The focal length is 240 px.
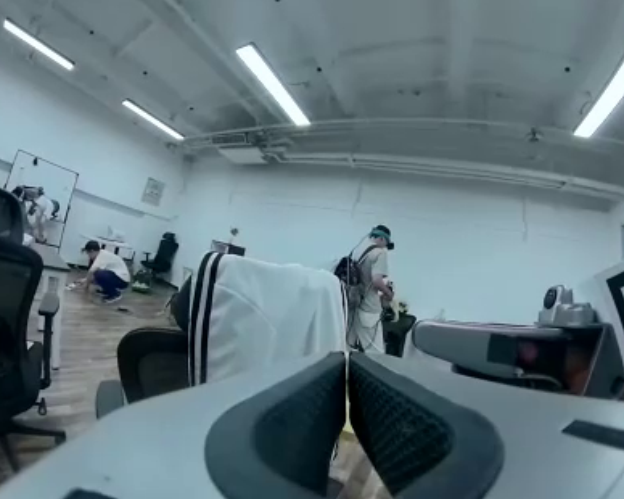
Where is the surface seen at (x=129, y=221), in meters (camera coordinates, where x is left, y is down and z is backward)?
(3.964, -0.544, -4.684)

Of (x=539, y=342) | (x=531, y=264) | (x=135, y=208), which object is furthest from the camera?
(x=135, y=208)

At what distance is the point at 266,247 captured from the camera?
14.340ft

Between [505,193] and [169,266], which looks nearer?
[505,193]

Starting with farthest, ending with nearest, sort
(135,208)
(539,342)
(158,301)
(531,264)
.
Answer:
(135,208) → (158,301) → (531,264) → (539,342)

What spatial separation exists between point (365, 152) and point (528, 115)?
257.1 cm

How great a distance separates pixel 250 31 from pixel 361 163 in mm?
2364

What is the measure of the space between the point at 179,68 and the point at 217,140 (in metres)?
1.528

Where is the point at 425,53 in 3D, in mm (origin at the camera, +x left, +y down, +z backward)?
(-1321, -2368, -2203)

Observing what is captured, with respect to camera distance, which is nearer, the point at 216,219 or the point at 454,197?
the point at 454,197

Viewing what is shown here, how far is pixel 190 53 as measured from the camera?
109.22 inches

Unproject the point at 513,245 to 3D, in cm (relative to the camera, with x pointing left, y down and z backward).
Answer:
(-281.2, -1.2, -273.3)

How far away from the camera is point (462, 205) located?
10.195 feet

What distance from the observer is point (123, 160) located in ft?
13.811

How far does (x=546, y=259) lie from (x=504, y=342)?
3928 millimetres

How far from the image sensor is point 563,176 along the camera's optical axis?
79.66 inches

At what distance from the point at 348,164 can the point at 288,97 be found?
1.476 metres

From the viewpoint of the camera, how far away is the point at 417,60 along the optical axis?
91.95 inches

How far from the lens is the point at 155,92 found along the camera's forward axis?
374.3cm

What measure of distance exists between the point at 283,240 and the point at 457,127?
11.056 feet

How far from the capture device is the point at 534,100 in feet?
6.905

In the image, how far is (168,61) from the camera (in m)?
2.967

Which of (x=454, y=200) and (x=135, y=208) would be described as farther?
(x=135, y=208)
